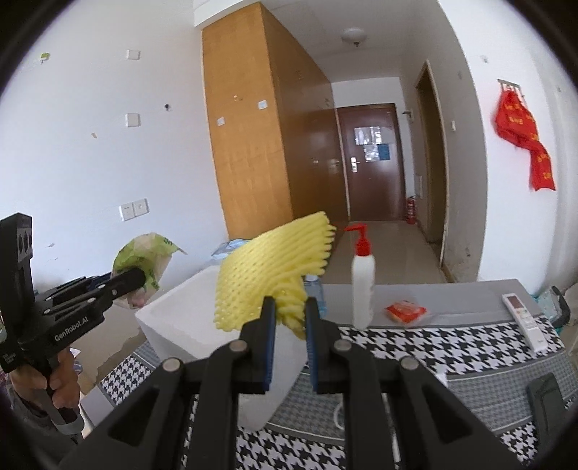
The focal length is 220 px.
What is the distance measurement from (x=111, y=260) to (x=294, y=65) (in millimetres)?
2104

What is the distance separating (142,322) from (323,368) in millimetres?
266

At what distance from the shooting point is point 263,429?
223 mm

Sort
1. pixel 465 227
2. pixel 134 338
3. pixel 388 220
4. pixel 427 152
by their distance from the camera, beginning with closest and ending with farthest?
pixel 134 338 < pixel 465 227 < pixel 427 152 < pixel 388 220

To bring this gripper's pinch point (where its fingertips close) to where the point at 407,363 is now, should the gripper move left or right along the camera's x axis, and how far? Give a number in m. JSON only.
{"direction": "right", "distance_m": 0.041}

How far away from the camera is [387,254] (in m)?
2.386

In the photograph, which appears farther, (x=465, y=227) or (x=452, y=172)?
(x=452, y=172)

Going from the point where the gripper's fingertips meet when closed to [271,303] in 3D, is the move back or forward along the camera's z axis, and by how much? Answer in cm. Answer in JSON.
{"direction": "back", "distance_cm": 2.0}

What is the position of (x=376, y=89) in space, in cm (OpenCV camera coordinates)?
(148.0, -264.4, 282.6)

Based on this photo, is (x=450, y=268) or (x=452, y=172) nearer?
(x=452, y=172)

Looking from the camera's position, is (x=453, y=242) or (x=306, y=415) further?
(x=453, y=242)

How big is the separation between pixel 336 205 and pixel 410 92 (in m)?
2.036

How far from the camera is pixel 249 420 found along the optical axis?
0.664 feet

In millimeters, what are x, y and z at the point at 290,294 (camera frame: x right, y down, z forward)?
(1, 26, 120)

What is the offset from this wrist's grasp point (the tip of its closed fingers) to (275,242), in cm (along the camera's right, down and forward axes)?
(-1.0, -3.9, 1.3)

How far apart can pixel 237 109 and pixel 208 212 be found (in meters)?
0.785

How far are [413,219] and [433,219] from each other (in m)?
0.924

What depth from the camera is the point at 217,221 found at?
1.645 meters

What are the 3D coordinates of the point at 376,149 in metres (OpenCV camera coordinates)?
(1.459, -1.617, 3.244)

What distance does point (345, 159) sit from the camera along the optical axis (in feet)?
11.535

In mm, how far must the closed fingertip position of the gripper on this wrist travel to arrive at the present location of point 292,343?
184

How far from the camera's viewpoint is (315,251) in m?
0.127

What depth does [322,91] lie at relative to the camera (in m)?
2.453

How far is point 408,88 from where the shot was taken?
2.221 metres

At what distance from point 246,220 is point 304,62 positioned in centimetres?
190.8

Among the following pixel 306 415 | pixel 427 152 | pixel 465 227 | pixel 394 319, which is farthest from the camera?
pixel 427 152

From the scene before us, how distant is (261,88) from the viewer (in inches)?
47.82
